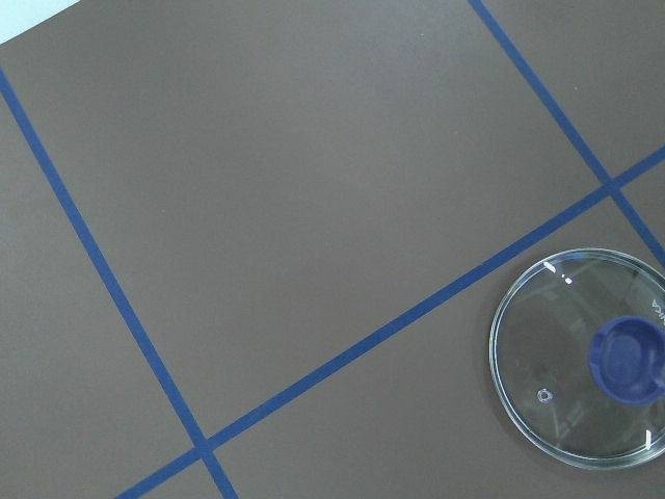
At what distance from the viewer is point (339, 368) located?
0.392 m

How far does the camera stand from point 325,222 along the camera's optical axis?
1.340 feet

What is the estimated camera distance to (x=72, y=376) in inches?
15.36

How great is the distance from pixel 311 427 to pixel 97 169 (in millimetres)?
282

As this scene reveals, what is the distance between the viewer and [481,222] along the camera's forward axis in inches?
16.09

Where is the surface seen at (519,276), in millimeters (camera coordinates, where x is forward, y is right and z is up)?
(403, 156, -20)

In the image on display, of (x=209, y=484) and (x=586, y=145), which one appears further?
(x=586, y=145)

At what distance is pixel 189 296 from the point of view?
39.9 cm

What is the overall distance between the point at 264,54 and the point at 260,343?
25.3 cm

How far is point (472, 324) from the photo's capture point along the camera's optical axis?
15.63 inches

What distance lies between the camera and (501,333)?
39.6 centimetres

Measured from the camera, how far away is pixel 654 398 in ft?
1.155

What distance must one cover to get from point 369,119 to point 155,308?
242mm

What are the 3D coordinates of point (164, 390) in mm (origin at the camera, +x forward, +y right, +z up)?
(389, -135, -112)

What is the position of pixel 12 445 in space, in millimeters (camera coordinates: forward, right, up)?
(382, -255, -155)

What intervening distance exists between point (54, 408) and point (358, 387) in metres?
0.245

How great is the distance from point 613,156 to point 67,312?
1.580 ft

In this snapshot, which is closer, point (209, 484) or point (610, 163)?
point (209, 484)

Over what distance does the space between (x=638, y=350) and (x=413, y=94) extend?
277 mm

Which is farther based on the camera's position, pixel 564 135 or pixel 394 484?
pixel 564 135

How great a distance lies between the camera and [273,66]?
1.403 ft
